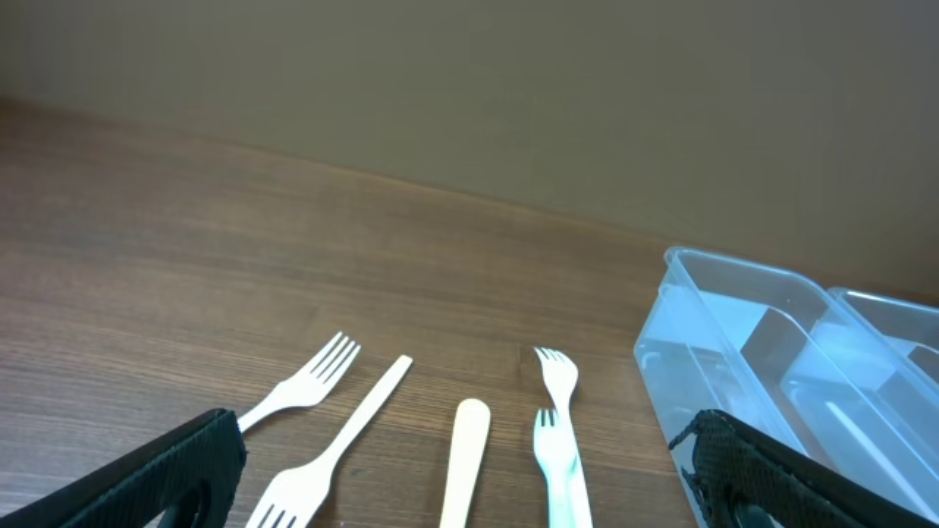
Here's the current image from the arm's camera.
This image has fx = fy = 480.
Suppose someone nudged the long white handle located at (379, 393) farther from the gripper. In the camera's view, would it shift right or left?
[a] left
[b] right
a
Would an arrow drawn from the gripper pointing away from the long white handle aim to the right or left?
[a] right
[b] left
a
